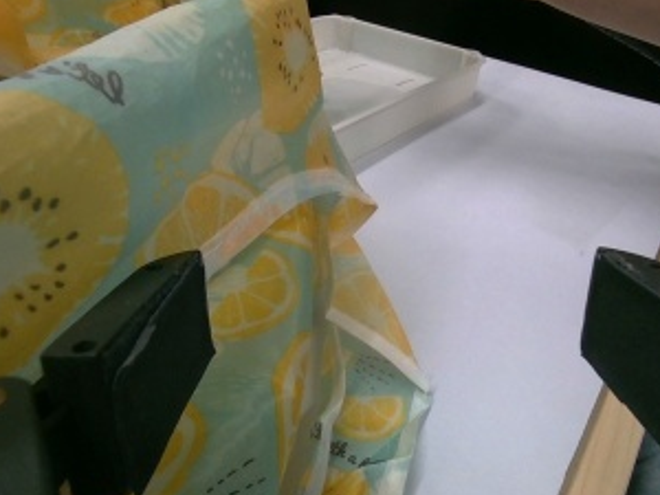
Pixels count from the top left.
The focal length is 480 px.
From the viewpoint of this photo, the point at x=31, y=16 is 19.6 cm away.
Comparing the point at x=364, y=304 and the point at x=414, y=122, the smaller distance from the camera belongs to the point at x=364, y=304.
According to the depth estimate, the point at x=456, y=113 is 48.1 cm from the camera.
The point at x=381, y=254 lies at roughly 29.1 cm from the camera.
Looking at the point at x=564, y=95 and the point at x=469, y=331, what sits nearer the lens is the point at x=469, y=331.
